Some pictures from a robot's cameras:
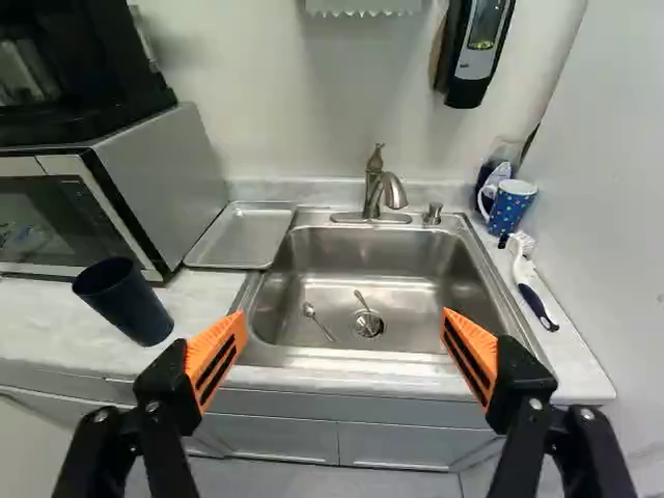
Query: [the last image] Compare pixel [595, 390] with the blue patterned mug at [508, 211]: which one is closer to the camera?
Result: Pretty sure it's pixel [595, 390].
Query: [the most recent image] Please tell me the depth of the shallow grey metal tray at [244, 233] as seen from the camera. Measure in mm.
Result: That's 747 millimetres.
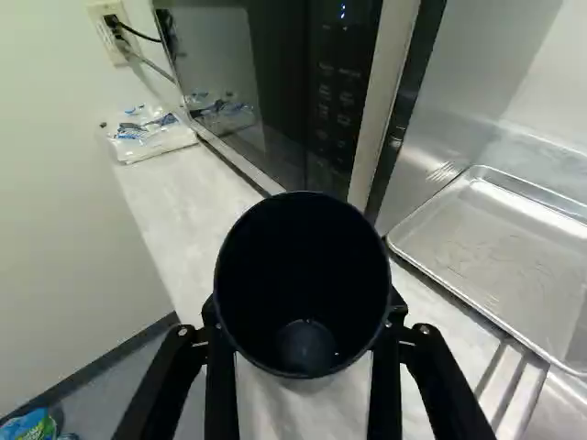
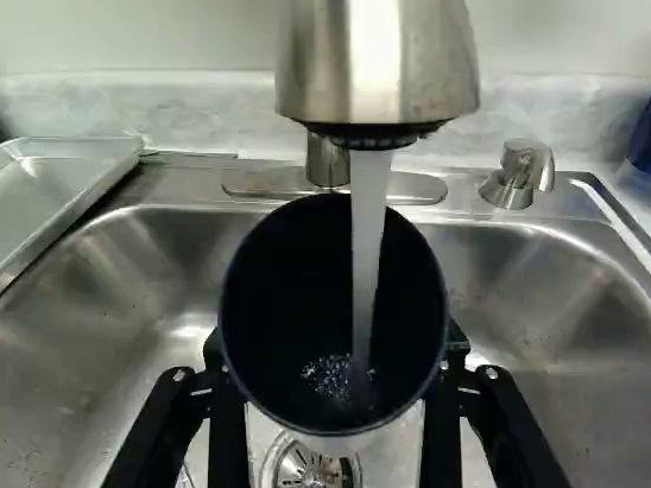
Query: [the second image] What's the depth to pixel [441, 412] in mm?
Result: Depth: 89 millimetres.
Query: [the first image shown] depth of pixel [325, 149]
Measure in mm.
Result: About 770 millimetres.
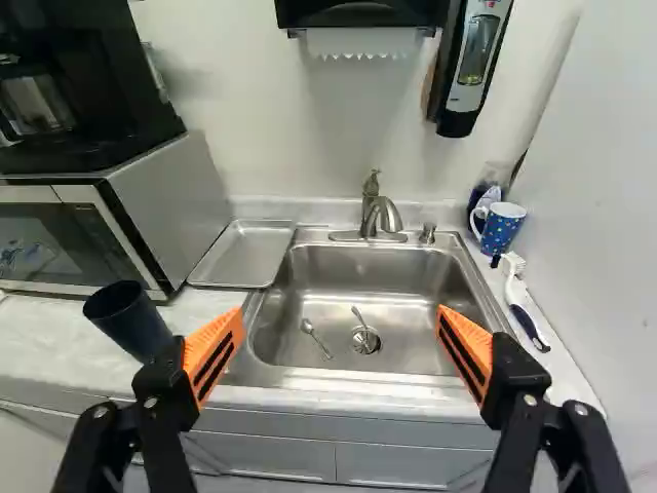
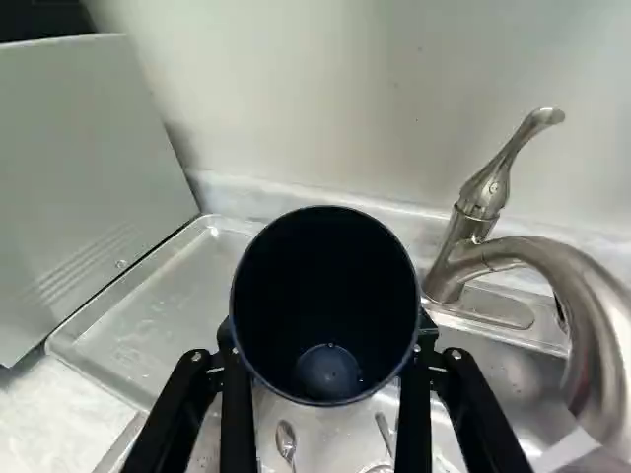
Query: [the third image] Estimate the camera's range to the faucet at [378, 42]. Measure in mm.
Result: I'd estimate 59 millimetres.
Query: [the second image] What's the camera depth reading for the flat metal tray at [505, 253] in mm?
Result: 310 millimetres or so.
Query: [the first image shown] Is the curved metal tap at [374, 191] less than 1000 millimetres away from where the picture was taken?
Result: yes
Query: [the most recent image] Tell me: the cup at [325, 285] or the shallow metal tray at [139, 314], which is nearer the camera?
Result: The cup is in front.
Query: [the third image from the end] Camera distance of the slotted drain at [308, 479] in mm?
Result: Depth: 320 millimetres.
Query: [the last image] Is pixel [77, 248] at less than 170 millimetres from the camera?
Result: no
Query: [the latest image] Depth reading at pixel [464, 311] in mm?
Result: It's 340 millimetres away.
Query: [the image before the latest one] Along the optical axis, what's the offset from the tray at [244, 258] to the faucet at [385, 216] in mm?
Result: Around -179 millimetres, I think.
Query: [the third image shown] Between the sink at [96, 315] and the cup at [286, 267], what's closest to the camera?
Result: That would be the cup.
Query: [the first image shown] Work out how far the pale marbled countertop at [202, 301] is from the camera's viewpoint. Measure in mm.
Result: Its depth is about 567 millimetres.
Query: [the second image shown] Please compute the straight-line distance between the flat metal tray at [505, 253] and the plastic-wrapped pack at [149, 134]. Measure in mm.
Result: About 725 millimetres apart.
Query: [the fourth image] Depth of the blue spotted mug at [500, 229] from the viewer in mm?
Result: That's 675 millimetres.
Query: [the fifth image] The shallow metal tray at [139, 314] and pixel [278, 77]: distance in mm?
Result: They're about 408 millimetres apart.
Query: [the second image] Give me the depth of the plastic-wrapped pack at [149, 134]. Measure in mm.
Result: 506 millimetres or so.
